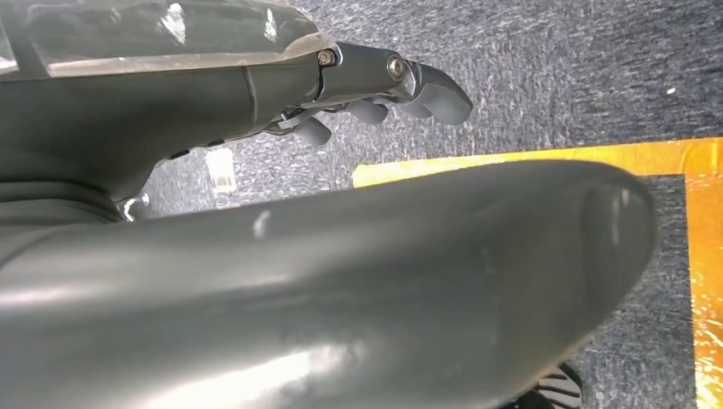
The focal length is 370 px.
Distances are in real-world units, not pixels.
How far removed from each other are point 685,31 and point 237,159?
34.91 inches

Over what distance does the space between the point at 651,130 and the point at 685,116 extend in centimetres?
3.6

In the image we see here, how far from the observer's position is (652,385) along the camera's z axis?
525 mm

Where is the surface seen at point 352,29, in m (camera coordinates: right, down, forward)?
(-0.022, -0.348, 0.712)

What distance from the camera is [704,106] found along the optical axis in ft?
1.50

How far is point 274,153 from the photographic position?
2.865 ft

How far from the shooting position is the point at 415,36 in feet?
2.12

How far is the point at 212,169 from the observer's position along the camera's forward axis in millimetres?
1011

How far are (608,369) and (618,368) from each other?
14 millimetres

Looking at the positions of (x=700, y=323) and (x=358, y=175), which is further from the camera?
(x=358, y=175)

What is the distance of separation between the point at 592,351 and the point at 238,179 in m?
0.84

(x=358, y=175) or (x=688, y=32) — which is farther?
(x=358, y=175)

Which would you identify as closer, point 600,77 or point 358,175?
point 600,77

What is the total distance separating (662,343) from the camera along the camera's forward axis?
1.678 ft

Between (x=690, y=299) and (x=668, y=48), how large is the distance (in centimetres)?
33.1

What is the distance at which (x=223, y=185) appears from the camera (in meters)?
0.99

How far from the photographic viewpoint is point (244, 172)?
943 mm

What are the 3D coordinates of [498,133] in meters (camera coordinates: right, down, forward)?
(0.219, -0.121, 0.595)

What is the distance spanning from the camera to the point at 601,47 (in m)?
0.50

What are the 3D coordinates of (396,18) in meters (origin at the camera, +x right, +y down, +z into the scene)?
(0.060, -0.343, 0.660)

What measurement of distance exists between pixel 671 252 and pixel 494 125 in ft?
0.99
